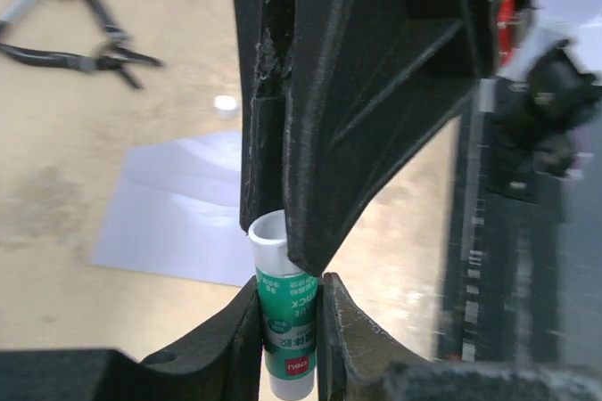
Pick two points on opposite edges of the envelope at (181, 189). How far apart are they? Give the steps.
Real span ≈ 15.2 cm
Edges: (170, 275), (189, 138)
Span in pixels = √((189 - 170)² + (275 - 138)²) = 138 px
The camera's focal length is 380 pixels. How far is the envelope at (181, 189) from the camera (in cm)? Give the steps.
Depth = focal length · real span / span in pixels = 380 · 15.2 / 138 = 41.9 cm
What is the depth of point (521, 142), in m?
0.506
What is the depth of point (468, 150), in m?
0.519
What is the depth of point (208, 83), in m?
0.473
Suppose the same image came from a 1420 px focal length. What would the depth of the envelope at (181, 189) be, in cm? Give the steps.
Depth = focal length · real span / span in pixels = 1420 · 15.2 / 138 = 156.4 cm
